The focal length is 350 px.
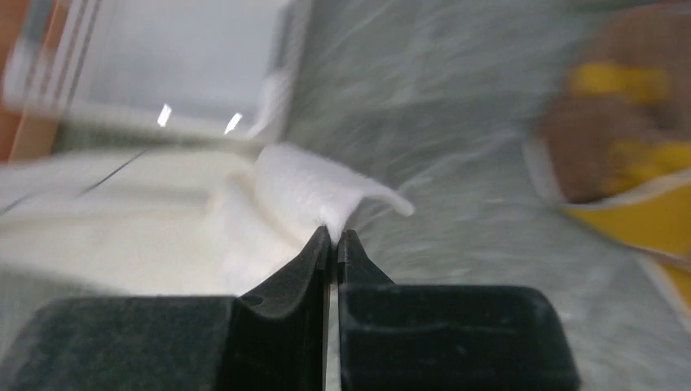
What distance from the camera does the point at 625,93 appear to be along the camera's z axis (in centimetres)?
35.5

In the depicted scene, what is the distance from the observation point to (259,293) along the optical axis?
80 mm

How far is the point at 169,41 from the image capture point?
45.2 cm

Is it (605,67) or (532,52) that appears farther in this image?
(532,52)

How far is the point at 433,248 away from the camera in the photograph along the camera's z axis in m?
0.381

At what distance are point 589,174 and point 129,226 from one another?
509 millimetres

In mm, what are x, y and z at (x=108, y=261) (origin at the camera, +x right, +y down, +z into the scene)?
(-282, 78, 406)

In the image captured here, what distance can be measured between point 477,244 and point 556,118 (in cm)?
15.8

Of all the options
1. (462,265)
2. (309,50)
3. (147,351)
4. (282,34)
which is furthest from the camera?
(309,50)

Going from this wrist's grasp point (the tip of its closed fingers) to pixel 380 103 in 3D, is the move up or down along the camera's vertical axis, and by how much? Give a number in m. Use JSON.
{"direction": "up", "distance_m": 0.125}

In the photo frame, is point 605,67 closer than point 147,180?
Yes

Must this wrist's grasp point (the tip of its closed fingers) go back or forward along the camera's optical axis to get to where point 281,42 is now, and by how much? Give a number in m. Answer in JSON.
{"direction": "forward", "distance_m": 0.197}

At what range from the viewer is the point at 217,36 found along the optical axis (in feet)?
1.462

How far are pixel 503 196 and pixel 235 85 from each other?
341 millimetres

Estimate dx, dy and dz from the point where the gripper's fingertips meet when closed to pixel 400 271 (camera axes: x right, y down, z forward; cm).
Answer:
(5.8, 6.5, 23.1)

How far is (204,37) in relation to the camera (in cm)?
44.7

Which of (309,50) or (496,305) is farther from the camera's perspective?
(309,50)

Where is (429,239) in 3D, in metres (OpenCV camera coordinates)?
(0.083, 0.050, 0.383)

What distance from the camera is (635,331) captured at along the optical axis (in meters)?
0.348

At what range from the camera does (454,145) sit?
397 millimetres

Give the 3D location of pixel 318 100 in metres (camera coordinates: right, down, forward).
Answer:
(-0.040, -0.111, 0.422)

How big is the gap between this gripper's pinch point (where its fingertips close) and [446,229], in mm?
258

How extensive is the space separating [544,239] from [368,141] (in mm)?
217

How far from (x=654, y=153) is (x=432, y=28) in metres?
0.266

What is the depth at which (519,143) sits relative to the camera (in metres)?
0.390

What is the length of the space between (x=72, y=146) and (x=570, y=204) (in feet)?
1.943

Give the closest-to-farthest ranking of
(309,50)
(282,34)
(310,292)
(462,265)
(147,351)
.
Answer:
(147,351) < (310,292) < (282,34) < (462,265) < (309,50)
